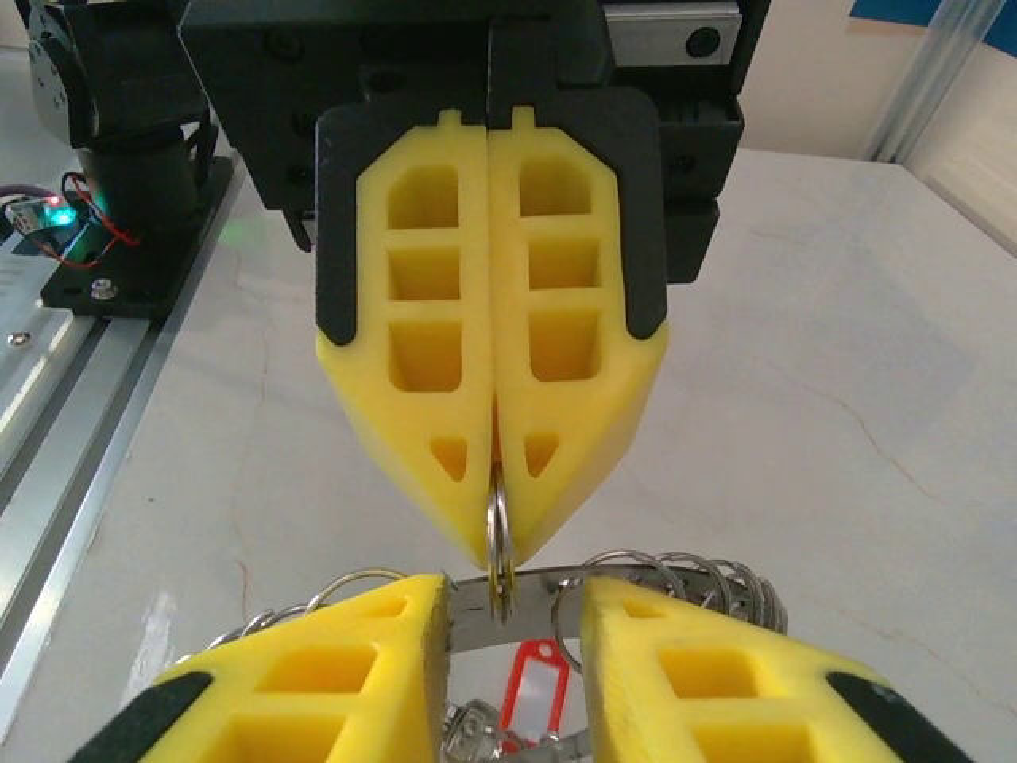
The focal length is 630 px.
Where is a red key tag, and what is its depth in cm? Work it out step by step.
Position in the image: (537, 682)
Opposite edges: (508, 686), (564, 697)
Span in the image = sqrt((564 - 508)**2 + (697 - 686)**2) = 57 px
Actual span ~ 2.2 cm
Distance from the camera = focal length * actual span / span in the image = 630 * 2.2 / 57 = 24.3 cm
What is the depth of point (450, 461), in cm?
8.9
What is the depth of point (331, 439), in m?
0.32
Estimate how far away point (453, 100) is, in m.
0.10
